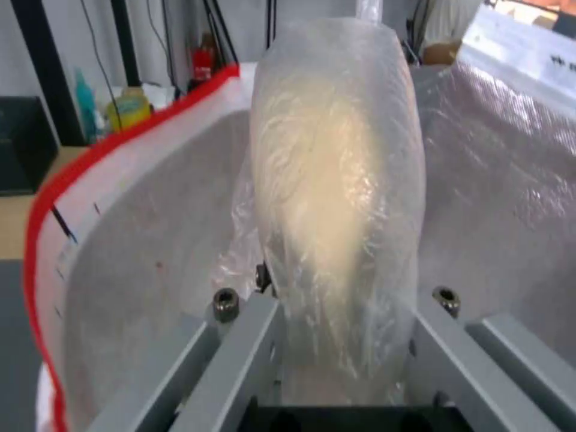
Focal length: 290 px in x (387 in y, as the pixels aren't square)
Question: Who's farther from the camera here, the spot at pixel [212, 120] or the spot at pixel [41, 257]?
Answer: The spot at pixel [212, 120].

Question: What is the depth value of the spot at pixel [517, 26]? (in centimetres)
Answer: 25 centimetres.

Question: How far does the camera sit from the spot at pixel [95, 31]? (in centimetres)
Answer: 109 centimetres.

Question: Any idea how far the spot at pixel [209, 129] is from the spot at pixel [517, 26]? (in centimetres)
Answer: 27 centimetres.

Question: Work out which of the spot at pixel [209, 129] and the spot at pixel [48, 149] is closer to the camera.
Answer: The spot at pixel [209, 129].

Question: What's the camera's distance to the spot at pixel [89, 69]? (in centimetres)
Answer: 106 centimetres.

